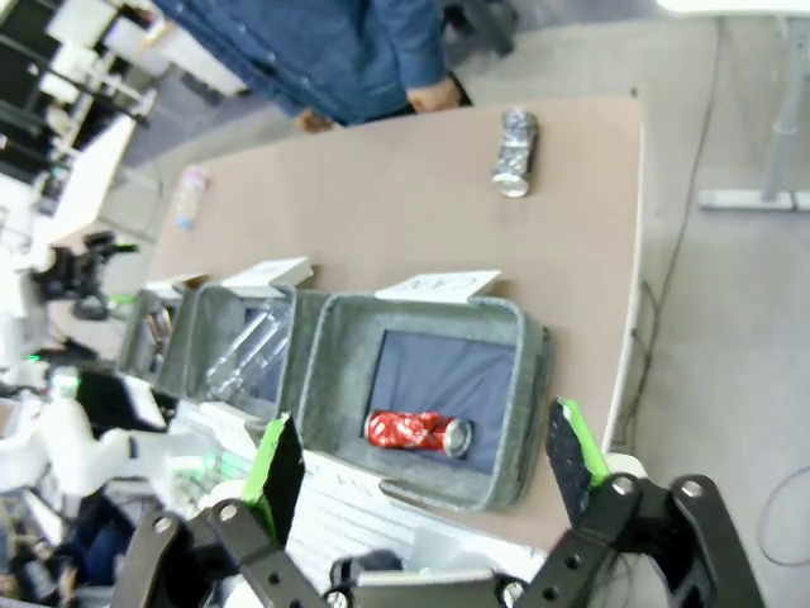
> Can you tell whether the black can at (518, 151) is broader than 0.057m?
No
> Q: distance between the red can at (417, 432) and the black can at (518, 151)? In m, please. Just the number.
0.386
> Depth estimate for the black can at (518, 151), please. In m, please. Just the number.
0.576
